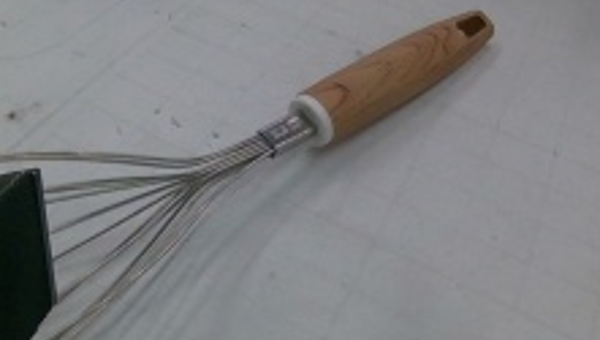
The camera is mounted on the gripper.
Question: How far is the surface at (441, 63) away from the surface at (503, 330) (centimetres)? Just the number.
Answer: 11.2

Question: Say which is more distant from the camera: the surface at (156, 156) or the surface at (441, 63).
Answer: surface at (441, 63)

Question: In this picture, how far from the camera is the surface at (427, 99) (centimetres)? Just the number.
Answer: 25.1

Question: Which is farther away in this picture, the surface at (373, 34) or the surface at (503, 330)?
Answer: surface at (373, 34)

